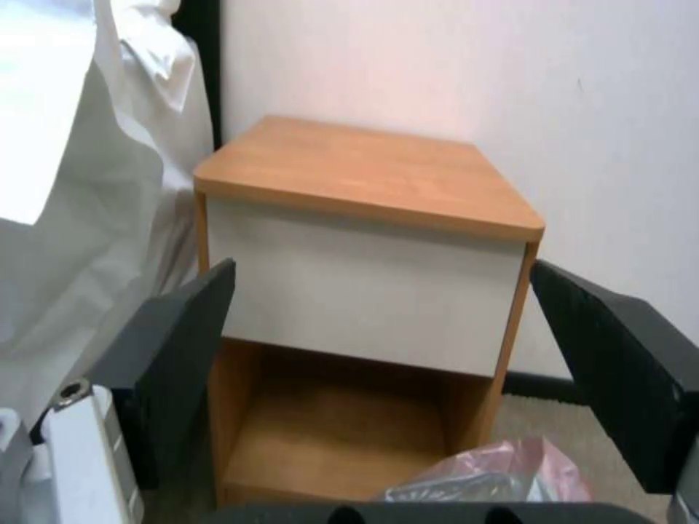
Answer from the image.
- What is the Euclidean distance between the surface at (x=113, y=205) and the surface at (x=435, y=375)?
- 646 mm
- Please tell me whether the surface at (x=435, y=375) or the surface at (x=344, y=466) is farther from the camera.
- the surface at (x=435, y=375)
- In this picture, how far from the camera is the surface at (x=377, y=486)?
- 566 mm
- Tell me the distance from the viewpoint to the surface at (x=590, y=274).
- 742 mm
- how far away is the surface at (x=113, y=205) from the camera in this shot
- 249 mm
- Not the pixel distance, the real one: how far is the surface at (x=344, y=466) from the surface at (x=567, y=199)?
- 569 mm
